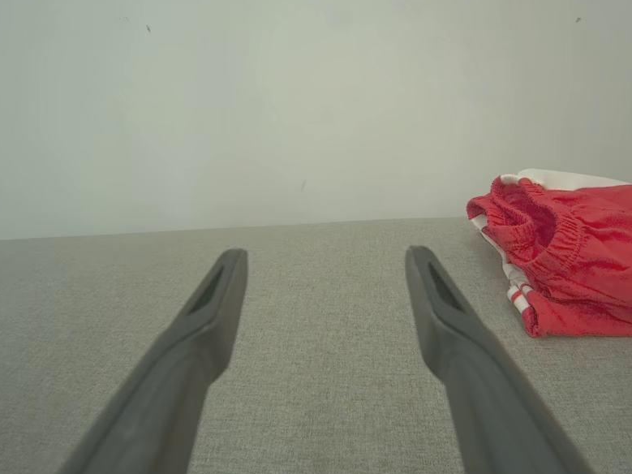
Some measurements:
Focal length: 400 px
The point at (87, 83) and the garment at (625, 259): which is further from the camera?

That would be the point at (87, 83).

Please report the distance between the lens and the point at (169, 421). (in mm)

66 millimeters from the camera.

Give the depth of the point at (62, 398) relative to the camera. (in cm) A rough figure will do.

About 26 centimeters from the camera.

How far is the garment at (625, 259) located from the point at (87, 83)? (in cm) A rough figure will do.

Just about 71 centimeters.

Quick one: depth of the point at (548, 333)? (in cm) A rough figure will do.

Estimated at 25 centimeters.

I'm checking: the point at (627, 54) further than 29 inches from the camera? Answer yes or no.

No

